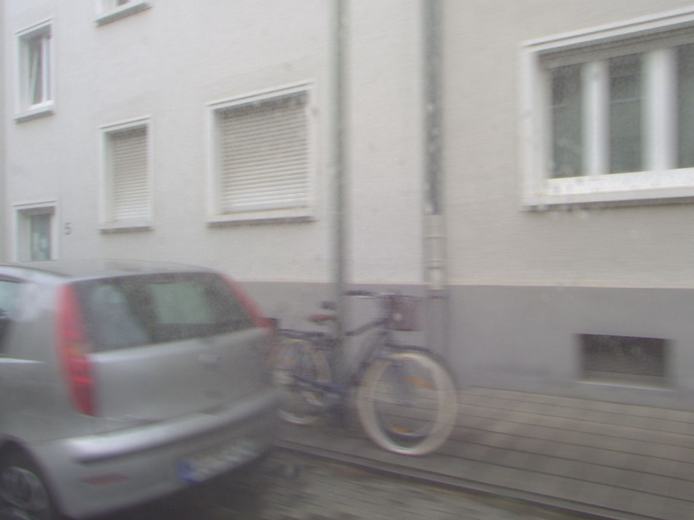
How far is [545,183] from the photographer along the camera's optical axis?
5827 millimetres

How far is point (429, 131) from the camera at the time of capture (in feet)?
20.3

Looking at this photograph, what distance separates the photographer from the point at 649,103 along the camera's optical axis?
542 cm

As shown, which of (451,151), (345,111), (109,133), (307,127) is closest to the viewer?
(345,111)

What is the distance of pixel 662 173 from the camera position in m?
5.20

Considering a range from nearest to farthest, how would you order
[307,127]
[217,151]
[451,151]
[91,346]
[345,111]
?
[91,346] → [345,111] → [451,151] → [307,127] → [217,151]

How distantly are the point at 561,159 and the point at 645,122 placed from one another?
830 millimetres

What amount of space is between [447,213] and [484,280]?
0.79m

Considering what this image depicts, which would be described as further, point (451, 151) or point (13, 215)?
point (13, 215)

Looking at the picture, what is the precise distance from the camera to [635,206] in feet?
16.9

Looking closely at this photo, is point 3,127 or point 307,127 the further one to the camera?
point 3,127

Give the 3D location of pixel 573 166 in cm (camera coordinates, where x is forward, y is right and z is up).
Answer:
(586, 232, 91)

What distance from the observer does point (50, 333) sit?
2990 millimetres

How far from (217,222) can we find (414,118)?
310 cm

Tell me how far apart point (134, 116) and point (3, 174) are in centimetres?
400

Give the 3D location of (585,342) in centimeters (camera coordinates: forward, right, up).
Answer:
(549, 228, -76)

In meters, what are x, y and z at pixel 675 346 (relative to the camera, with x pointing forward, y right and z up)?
(4.87, 2.80, -0.71)

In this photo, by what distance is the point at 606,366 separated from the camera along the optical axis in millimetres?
5407

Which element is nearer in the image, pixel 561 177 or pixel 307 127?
pixel 561 177

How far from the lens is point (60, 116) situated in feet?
33.7

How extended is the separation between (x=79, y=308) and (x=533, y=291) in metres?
4.01

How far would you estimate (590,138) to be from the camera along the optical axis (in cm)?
550

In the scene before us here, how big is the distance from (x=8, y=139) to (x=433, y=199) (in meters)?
8.98
